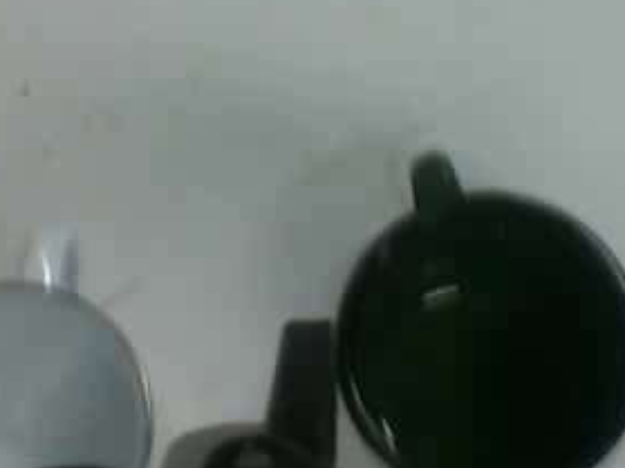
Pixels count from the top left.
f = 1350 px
The depth of point (381, 101) is forty-nine centimetres.
The vector from point (256, 61) to point (357, 30) has a length of four centimetres.
The vector from point (119, 451) to point (54, 97) has a length of thirteen centimetres.
In the real scene, point (381, 101) and point (339, 41) are separated by three centimetres, point to point.
From the viewpoint of this photo, point (339, 41) is fifty centimetres away.
